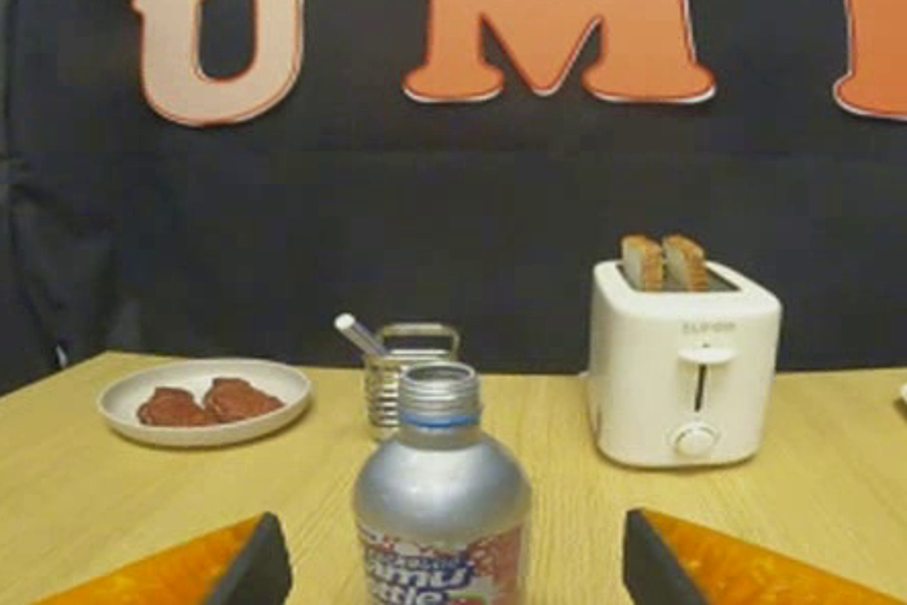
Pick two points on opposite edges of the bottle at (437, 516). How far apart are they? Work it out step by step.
Real size ≈ 6.7 cm
Opposite edges: (353, 513), (529, 521)
Size in the image = √((529 - 353)² + (521 - 513)²) = 176 px
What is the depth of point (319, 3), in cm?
81.9
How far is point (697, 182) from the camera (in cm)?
75.1
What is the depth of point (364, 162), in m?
0.856
